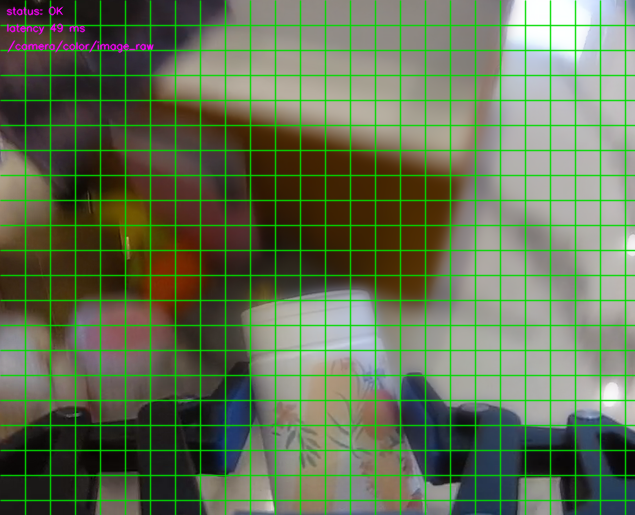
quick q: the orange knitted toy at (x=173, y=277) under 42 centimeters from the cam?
yes
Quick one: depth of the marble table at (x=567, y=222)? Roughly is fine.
~34 centimeters
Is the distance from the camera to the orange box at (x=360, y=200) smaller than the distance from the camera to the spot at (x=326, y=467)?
no
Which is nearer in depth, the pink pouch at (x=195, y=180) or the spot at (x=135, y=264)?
the pink pouch at (x=195, y=180)
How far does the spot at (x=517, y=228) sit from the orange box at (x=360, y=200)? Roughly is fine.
~15 centimeters
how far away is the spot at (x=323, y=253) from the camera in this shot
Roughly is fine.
~29 centimeters
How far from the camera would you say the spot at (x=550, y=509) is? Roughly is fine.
~23 centimeters
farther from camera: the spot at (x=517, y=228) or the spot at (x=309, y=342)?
the spot at (x=517, y=228)
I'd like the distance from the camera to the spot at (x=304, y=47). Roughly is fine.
~45 centimeters
